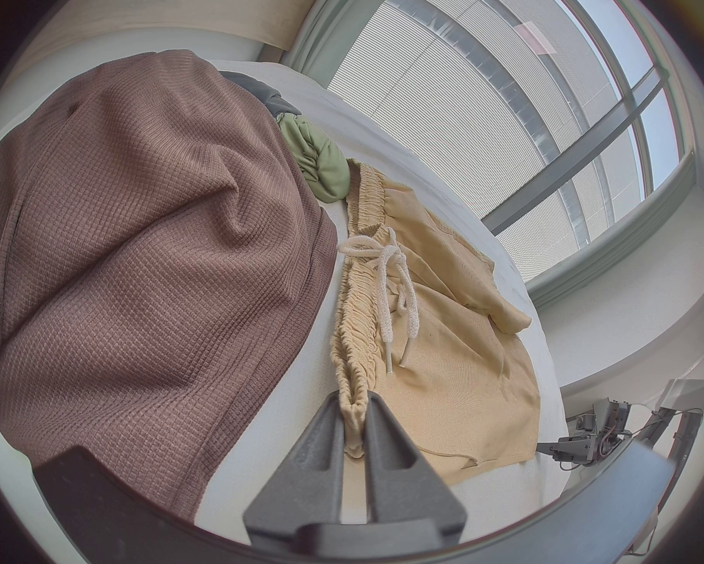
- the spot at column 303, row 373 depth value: 11.3 centimetres
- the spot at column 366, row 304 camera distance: 12.9 centimetres
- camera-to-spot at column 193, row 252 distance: 7.8 centimetres
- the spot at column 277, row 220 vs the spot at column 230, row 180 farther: The spot at column 277, row 220
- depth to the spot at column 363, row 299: 13.1 centimetres
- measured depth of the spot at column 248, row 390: 8.1 centimetres
